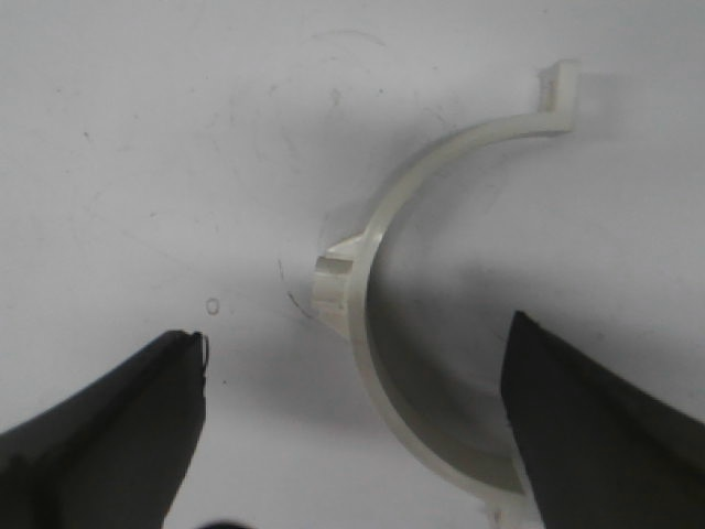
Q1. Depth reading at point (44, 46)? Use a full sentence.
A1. The picture puts point (44, 46) at a depth of 0.188 metres.

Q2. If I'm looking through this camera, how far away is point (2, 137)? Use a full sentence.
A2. The estimated depth of point (2, 137) from the camera is 0.191 metres.

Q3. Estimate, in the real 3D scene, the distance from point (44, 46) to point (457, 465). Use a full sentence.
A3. Point (44, 46) and point (457, 465) are 0.197 metres apart.

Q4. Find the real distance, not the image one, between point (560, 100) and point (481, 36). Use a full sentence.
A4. The direct distance between point (560, 100) and point (481, 36) works out to 0.034 metres.

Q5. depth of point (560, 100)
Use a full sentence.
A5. From the viewpoint of this photo, point (560, 100) is 0.166 metres away.

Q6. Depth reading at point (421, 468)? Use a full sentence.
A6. Point (421, 468) lies at roughly 0.191 metres from the camera.

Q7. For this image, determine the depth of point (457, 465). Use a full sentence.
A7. Point (457, 465) is at a depth of 0.172 metres.

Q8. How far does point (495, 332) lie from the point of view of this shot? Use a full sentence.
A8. Point (495, 332) appears at a camera distance of 0.186 metres.

